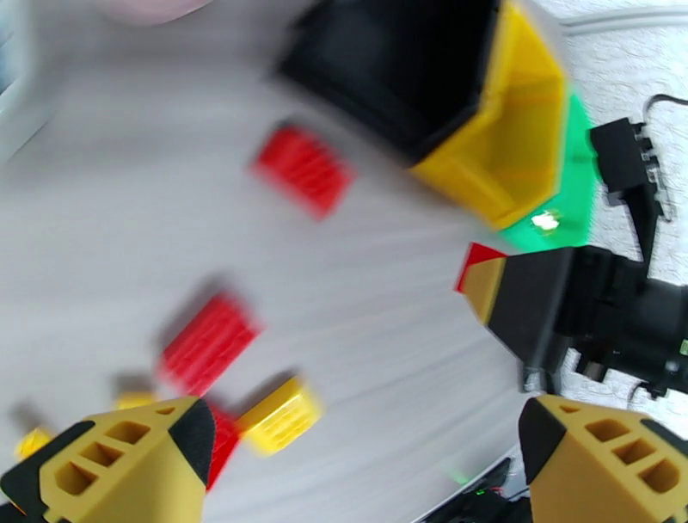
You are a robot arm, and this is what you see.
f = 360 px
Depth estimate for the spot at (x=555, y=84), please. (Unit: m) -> Looking through the camera, the spot at (x=555, y=84) is about 0.293 meters away.
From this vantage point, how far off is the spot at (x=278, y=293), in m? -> From the viewpoint of this photo, the spot at (x=278, y=293) is 0.233 meters away.
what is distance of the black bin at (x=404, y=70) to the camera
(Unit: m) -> From where the picture was taken, the black bin at (x=404, y=70) is about 0.263 meters away.
